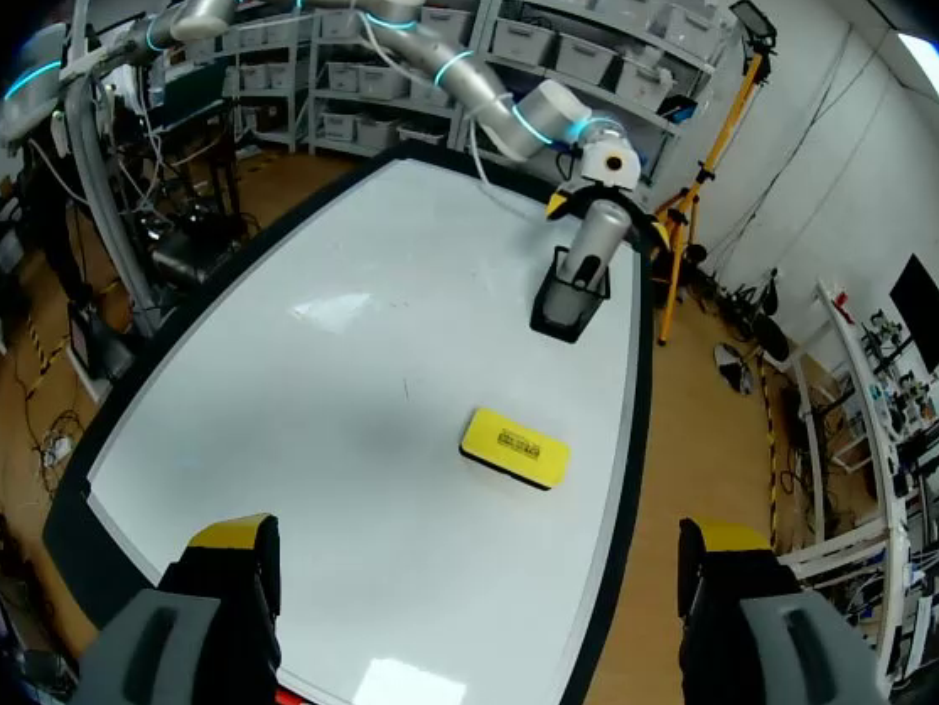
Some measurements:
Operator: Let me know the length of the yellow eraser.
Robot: It's about 10.9 centimeters long.
